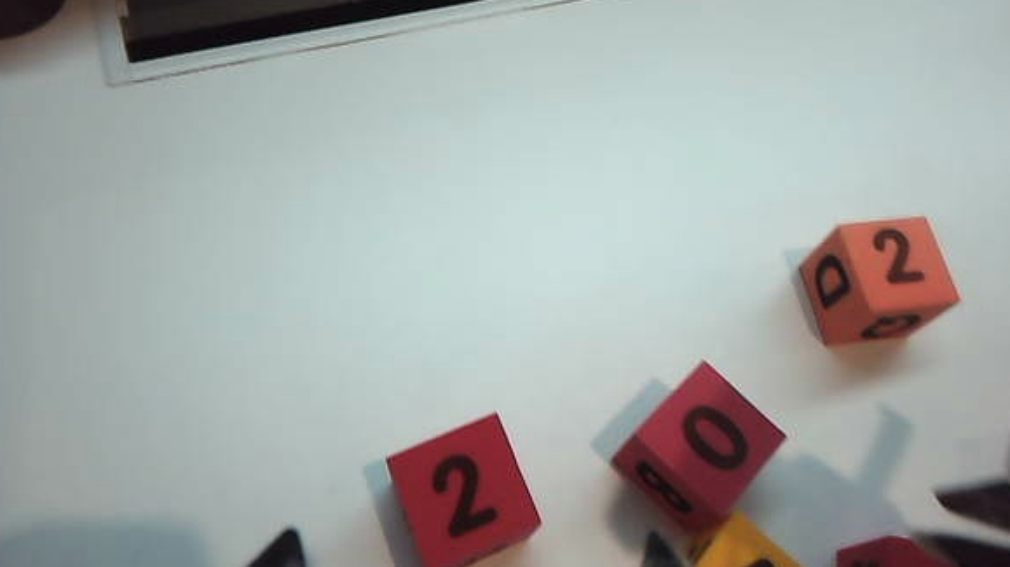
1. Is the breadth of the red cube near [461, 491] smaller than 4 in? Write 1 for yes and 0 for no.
1
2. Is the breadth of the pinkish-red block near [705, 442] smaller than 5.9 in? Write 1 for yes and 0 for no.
1
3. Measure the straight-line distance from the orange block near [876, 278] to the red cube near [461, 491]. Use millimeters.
That's roughly 231 mm.
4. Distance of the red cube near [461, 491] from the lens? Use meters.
Roughly 0.328 m from the viewpoint.
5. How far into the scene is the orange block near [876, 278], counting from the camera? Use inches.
Around 15.8 in.
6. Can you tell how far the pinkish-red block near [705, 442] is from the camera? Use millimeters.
It's about 351 mm away.
